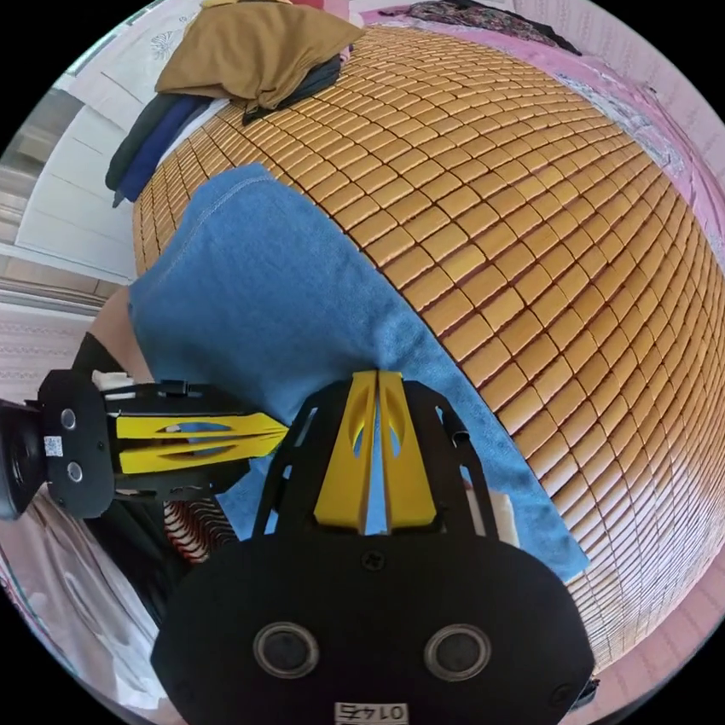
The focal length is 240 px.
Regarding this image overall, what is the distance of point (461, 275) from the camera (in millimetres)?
192

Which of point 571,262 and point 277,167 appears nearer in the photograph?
point 571,262

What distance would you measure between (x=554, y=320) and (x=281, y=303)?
0.814ft

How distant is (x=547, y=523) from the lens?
0.148 metres

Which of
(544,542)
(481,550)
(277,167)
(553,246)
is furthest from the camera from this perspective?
(277,167)

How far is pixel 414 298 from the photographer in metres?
0.197

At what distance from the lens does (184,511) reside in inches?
12.28

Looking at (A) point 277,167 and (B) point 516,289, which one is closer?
(B) point 516,289

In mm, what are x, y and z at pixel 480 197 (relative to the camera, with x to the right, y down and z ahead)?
(116, -169, 191)

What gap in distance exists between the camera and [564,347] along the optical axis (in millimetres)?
170

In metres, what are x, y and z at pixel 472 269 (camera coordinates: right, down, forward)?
(0.097, -0.083, 0.191)

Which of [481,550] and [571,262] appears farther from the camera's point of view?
[571,262]

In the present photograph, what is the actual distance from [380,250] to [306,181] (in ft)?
0.440

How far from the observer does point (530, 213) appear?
17.9 centimetres

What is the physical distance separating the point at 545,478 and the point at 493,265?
0.659 ft

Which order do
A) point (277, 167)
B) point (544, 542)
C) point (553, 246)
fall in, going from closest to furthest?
point (544, 542) → point (553, 246) → point (277, 167)

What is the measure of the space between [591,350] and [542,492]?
141 millimetres

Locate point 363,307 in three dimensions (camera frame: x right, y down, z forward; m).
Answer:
(0.001, -0.043, 0.185)

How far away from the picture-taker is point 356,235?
209mm

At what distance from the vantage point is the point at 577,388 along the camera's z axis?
6.46 inches

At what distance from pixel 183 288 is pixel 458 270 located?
27.6 cm

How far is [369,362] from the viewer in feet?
0.597

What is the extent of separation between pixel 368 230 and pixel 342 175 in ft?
0.287
